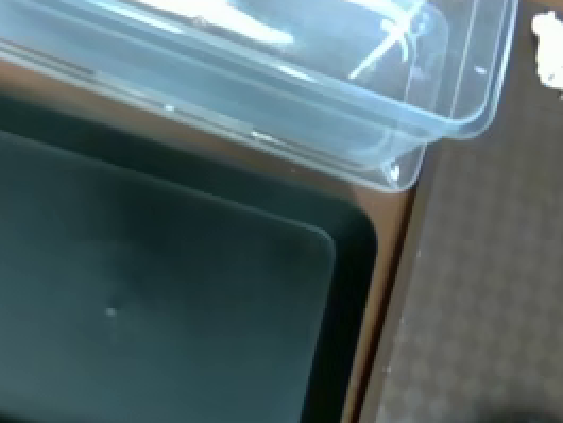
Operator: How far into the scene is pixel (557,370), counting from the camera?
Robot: Approx. 46.2cm
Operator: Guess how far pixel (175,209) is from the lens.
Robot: Approx. 41.5cm
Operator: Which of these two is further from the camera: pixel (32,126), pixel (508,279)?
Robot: Pixel (508,279)
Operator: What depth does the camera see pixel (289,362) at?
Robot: Approx. 41.2cm
